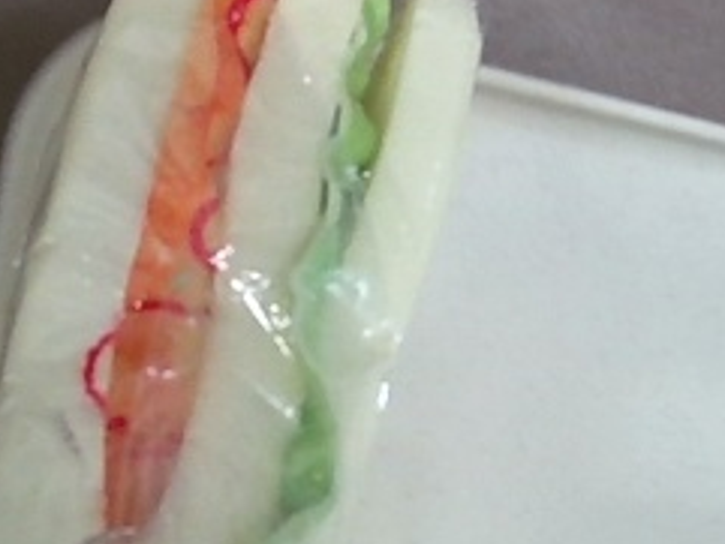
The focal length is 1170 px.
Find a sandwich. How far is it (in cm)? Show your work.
Pixel: (245, 196)
Opposite edges: (0, 369), (361, 475)
Apparent size = √((361 - 0)² + (475 - 369)²) = 376 px
Physical size ≈ 3.8 cm
Depth = focal length × physical size / apparent size = 1170 × 3.8 / 376 = 11.8 cm
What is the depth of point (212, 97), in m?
0.128
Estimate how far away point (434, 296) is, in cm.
23.6
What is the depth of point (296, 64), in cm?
13.2
